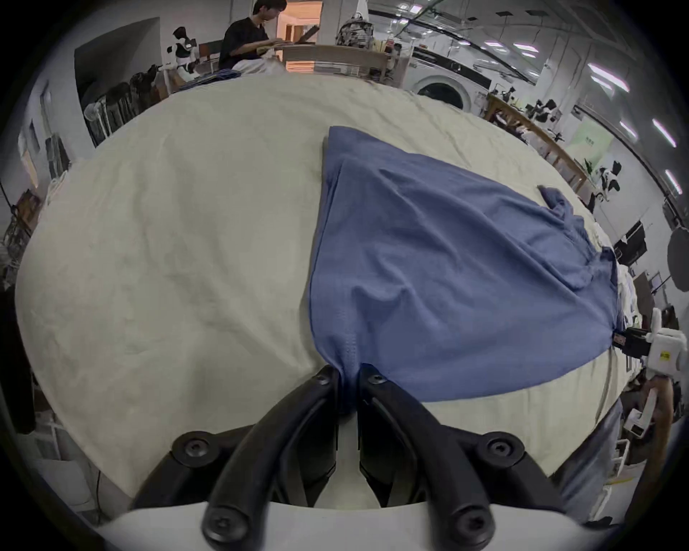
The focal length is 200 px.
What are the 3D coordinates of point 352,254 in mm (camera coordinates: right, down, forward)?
(7, -18, 165)

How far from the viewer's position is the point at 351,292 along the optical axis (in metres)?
0.148

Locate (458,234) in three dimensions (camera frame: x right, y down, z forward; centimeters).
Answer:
(12.2, -4.5, 19.5)

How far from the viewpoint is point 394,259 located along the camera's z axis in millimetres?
173

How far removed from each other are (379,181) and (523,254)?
0.195 meters

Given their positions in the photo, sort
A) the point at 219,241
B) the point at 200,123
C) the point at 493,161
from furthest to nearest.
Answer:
the point at 493,161 → the point at 200,123 → the point at 219,241

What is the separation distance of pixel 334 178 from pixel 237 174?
9.3 cm

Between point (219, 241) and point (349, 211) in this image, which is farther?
point (349, 211)

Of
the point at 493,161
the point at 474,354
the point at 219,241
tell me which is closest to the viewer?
the point at 219,241

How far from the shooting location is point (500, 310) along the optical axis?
0.173m

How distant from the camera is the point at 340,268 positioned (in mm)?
157

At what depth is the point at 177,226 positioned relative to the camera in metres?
0.125

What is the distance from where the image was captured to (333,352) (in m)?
0.128

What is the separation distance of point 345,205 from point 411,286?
0.092 meters

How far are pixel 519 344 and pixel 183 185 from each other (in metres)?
0.380

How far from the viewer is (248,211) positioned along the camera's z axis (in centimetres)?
14.6

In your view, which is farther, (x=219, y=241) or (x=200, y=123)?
(x=200, y=123)

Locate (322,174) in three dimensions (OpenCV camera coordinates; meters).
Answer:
(-0.022, -0.099, 0.182)

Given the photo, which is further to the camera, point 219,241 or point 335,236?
point 335,236

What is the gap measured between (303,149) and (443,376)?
0.257 m

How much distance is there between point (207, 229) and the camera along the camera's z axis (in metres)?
0.132

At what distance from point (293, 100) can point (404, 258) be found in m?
0.353

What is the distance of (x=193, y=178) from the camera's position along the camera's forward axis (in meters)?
0.150
